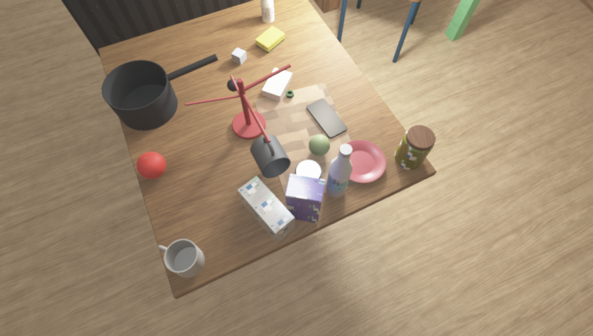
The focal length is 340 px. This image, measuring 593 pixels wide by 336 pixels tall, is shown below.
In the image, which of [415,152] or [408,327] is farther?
[408,327]

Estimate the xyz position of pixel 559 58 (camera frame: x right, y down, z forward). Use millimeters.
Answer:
(1680, -700, 2188)

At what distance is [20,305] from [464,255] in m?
2.016

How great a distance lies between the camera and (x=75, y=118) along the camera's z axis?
76.99 inches

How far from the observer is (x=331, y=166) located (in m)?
0.894

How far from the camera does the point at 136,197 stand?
5.696ft

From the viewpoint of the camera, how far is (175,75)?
1.077 metres

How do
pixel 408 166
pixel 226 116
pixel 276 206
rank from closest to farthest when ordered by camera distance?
pixel 276 206 < pixel 408 166 < pixel 226 116

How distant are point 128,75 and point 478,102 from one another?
1864 mm

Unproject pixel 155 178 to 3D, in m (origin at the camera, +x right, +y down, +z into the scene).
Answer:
(-0.417, 0.030, 1.012)

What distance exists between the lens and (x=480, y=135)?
6.294ft

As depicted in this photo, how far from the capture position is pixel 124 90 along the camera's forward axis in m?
1.161

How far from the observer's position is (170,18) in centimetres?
131.4

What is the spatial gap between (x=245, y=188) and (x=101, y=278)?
1075 mm

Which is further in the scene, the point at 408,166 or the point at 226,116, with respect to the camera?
the point at 226,116

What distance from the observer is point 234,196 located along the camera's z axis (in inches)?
39.93

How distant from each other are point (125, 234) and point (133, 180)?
0.956 ft

